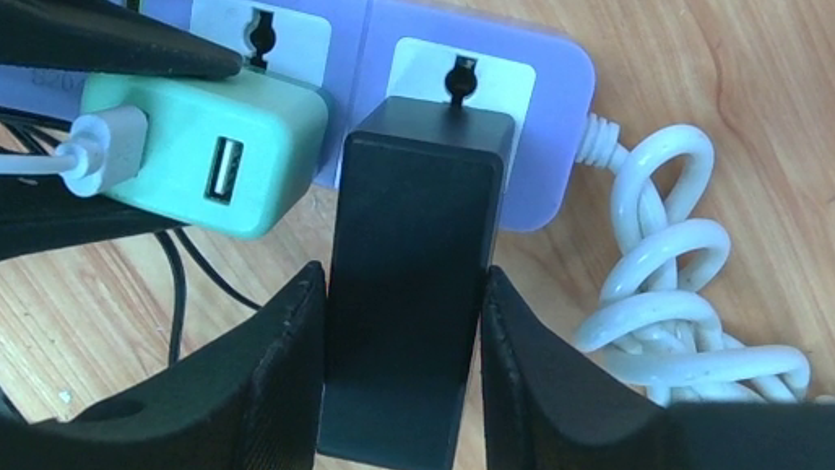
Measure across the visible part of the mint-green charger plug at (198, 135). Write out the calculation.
Actual size: about 2.6 cm
Edge pixels: (176, 218), (213, 81)
Size in pixels = sqrt((213 - 176)^2 + (218 - 81)^2) = 142 px
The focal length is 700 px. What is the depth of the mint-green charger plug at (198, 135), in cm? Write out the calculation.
Distance from the camera = focal length * actual size / size in pixels = 700 * 2.6 / 142 = 12.8 cm
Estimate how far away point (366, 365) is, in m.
0.136
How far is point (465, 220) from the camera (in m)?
0.128
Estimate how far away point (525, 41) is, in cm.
16.2
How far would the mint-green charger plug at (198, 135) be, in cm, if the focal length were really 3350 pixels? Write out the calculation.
Distance from the camera = focal length * actual size / size in pixels = 3350 * 2.6 / 142 = 61.3 cm
